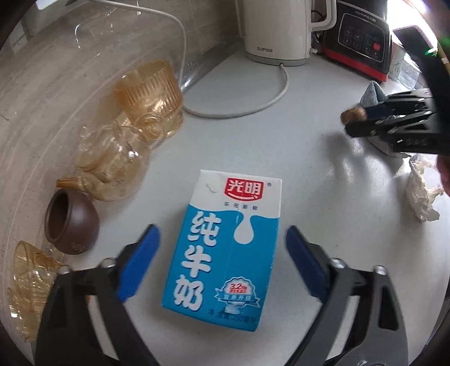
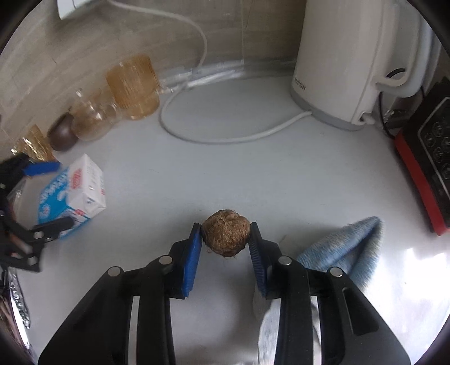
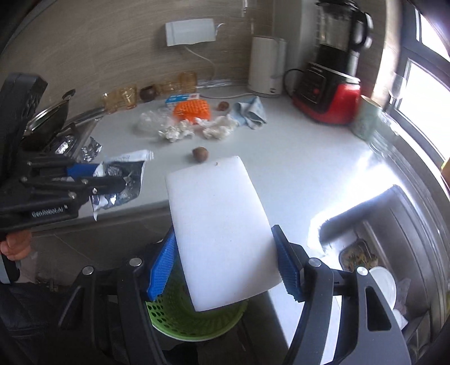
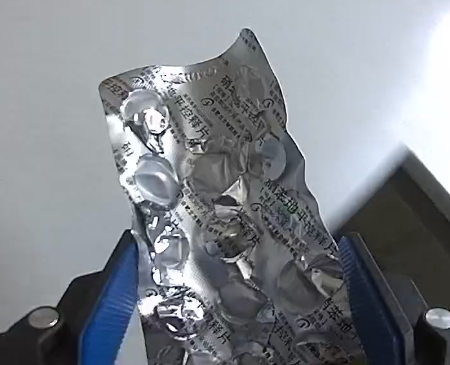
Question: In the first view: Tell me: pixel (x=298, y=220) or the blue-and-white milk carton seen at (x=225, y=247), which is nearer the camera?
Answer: blue-and-white milk carton seen at (x=225, y=247)

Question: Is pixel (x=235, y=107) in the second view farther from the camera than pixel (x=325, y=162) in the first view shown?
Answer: Yes.

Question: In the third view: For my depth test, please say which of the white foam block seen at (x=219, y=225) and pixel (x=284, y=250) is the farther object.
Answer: white foam block seen at (x=219, y=225)

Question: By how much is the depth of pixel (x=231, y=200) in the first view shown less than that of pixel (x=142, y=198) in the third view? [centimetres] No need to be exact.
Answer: 18

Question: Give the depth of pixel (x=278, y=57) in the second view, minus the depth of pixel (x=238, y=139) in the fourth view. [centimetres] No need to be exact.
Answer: 14

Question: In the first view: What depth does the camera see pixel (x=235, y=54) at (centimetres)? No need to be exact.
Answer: 34

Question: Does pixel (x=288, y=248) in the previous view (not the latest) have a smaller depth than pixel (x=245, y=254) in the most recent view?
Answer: Yes.

